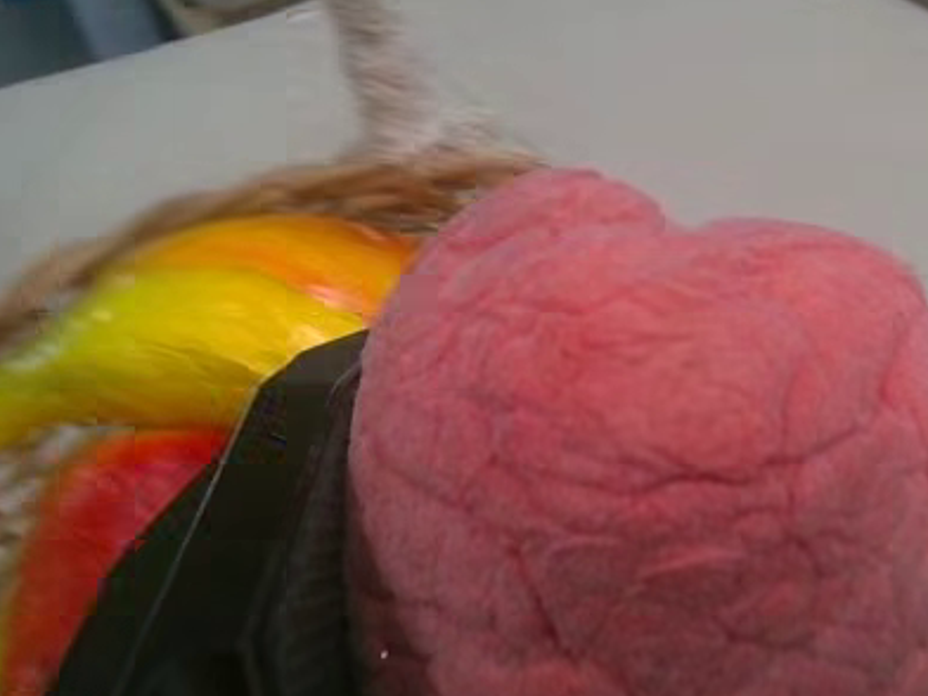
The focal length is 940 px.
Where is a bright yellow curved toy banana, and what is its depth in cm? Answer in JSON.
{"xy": [171, 346], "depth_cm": 17.4}
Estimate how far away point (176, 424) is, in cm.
17.8
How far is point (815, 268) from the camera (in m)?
0.07
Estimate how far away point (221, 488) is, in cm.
6.7
